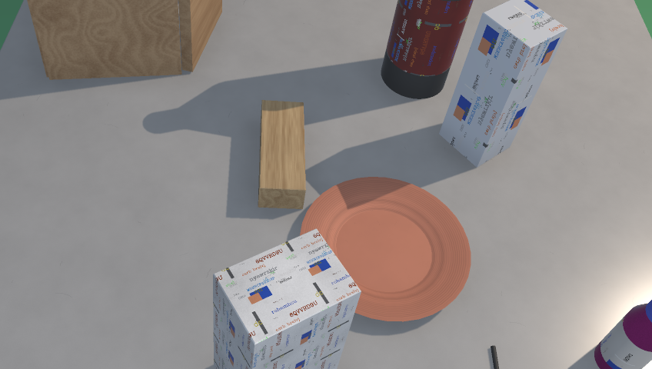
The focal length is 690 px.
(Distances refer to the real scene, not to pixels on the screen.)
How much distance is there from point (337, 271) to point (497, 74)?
0.338 meters

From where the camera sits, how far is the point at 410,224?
770 millimetres

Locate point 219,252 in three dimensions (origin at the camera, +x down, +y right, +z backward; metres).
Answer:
(0.071, -0.111, -0.722)

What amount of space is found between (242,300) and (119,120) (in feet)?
1.313

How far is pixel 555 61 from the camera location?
99.4cm

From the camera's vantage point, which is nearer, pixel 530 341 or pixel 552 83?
pixel 530 341

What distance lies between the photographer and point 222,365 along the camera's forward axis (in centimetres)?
60.5

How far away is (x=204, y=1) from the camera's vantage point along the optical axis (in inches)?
34.04

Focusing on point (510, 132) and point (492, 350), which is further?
point (510, 132)

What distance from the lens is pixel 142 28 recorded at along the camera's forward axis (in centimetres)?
81.5

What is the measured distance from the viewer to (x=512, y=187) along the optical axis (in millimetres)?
829

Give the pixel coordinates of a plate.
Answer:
(394,246)

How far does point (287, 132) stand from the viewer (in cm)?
79.3

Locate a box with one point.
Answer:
(284, 308)

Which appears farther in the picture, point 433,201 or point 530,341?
point 433,201

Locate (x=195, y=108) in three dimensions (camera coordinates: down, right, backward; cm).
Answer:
(-9.4, -16.0, -84.9)

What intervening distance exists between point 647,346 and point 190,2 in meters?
0.601

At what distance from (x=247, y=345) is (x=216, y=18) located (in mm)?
568

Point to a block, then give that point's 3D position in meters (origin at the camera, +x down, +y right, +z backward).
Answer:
(281, 155), at (-0.032, -0.049, -0.770)

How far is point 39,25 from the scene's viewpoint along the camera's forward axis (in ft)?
2.578
